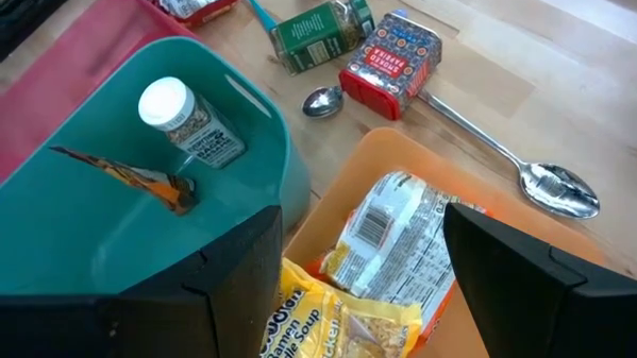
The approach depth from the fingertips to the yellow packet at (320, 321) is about 11.0 centimetres.
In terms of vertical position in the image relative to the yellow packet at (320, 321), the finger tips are further up.
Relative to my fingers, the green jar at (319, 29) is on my left.
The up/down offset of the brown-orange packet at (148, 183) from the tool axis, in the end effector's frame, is 6.4 centimetres down.
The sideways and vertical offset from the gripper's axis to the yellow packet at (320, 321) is 2.4 centimetres to the left and 15.0 centimetres down.
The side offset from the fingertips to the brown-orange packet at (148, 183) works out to 17.5 centimetres to the left.
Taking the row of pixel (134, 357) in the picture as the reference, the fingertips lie above it.
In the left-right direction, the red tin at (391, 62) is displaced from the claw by 3.9 centimetres to the right.
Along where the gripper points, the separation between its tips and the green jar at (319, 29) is 28.5 centimetres.
